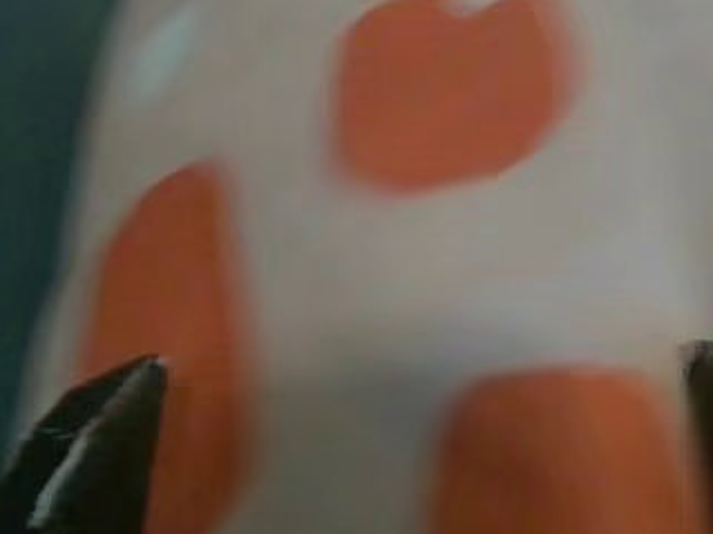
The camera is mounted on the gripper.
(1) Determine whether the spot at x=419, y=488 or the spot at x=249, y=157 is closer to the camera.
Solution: spot at x=419, y=488
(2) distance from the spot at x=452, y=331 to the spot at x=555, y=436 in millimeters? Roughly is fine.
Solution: 20
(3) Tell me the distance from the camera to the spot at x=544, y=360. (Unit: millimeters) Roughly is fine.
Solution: 116
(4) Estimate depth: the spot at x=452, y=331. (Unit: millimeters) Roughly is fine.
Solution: 122
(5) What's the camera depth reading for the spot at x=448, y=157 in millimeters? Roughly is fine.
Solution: 137
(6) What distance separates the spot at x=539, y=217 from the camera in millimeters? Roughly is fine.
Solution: 127
